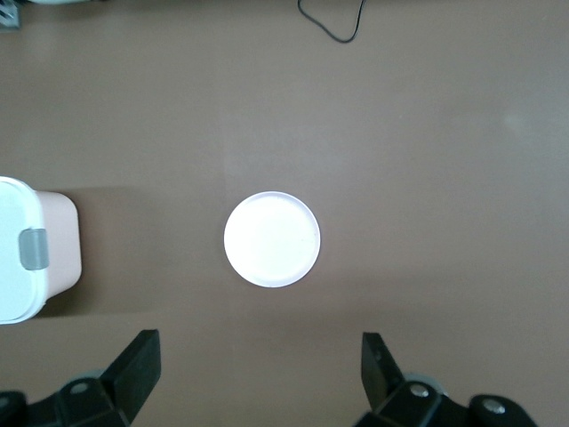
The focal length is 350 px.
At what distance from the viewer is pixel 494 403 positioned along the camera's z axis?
9.6 centimetres

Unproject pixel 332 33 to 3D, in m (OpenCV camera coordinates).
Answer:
(0.090, -0.352, 0.662)

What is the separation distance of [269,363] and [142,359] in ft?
1.999

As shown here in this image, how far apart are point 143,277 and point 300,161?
15.51 inches

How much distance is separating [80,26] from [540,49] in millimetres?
898

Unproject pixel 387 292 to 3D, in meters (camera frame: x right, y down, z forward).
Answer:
(0.197, 0.151, 0.674)

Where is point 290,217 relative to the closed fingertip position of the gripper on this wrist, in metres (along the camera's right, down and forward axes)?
(0.018, -0.055, 0.512)

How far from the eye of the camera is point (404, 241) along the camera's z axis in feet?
2.197

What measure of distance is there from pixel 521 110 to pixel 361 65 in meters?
0.317

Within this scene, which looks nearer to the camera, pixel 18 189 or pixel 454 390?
pixel 18 189

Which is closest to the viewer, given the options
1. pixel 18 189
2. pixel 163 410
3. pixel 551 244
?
pixel 18 189

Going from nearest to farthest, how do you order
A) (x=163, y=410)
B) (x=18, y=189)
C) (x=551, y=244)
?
(x=18, y=189), (x=551, y=244), (x=163, y=410)

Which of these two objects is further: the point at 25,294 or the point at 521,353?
the point at 521,353

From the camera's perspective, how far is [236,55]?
0.673 m

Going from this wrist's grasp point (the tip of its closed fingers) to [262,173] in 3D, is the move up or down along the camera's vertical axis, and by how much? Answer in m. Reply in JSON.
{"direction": "up", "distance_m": 0.141}

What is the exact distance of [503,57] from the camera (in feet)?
2.126

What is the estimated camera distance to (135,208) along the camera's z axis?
69.3cm

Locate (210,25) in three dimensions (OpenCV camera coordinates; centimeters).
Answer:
(-15.1, -37.4, 67.3)

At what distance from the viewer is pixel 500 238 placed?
0.660 m

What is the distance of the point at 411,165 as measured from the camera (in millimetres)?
664

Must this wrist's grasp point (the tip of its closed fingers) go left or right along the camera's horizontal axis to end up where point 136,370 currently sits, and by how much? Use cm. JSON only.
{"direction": "left", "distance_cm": 4.5}

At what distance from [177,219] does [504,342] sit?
2.260ft

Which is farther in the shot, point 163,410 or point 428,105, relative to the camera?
point 163,410

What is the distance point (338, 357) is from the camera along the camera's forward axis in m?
0.683

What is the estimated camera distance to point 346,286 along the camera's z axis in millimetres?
678

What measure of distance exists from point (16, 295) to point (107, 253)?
17.3cm

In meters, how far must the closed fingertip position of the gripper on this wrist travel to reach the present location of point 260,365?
0.582
